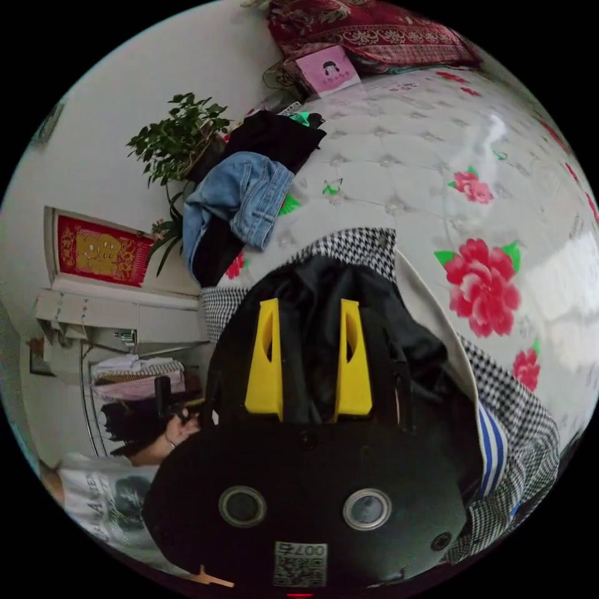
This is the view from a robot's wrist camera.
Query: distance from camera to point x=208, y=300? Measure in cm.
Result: 42.0
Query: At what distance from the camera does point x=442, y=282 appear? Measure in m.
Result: 0.190
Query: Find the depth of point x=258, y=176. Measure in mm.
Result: 311
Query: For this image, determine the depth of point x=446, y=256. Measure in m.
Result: 0.187
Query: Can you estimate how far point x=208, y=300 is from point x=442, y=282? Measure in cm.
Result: 48.2
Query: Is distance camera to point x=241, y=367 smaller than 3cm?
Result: no
